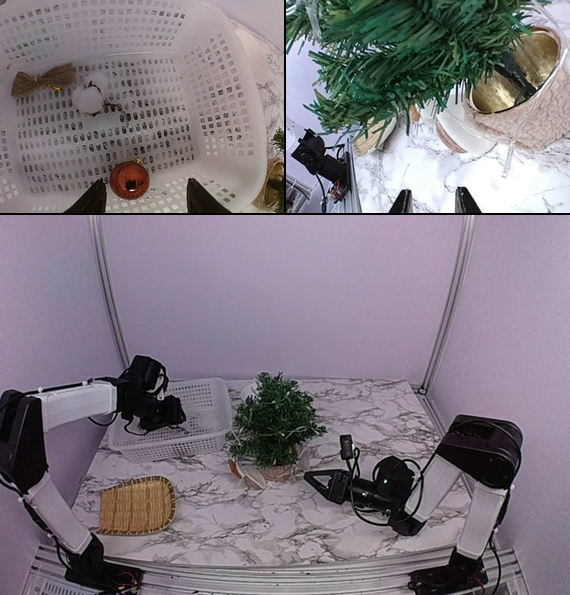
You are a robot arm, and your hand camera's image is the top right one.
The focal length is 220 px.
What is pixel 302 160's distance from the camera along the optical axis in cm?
47.2

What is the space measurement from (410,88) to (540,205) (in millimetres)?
134

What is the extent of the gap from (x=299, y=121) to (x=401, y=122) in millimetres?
464

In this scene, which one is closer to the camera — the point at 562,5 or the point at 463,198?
the point at 463,198

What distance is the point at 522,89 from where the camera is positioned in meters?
0.181

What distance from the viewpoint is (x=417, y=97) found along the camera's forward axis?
130 mm

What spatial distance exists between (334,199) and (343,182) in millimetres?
49

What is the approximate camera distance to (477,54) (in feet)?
0.420

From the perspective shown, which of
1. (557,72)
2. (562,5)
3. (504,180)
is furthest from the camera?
(562,5)

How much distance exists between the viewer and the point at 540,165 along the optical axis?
0.168m

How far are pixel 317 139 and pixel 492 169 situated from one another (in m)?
0.464

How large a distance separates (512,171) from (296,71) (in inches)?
28.34

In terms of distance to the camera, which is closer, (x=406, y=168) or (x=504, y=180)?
(x=504, y=180)

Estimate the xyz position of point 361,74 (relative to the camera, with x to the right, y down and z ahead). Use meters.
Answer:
(-0.037, -0.017, 0.118)

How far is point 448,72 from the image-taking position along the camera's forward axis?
0.126m

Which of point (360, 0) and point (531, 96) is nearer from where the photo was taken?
point (360, 0)

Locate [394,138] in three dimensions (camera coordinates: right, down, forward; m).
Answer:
(-0.067, 0.066, 0.439)

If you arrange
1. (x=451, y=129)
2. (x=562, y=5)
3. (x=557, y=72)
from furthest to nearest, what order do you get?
(x=562, y=5) > (x=451, y=129) > (x=557, y=72)

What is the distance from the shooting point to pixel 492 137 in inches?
6.68

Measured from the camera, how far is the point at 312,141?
49.6 cm

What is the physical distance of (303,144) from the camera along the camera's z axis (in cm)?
46.5

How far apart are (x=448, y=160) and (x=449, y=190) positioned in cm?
4.4

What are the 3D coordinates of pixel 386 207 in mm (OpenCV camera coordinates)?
(-63, 154, 309)
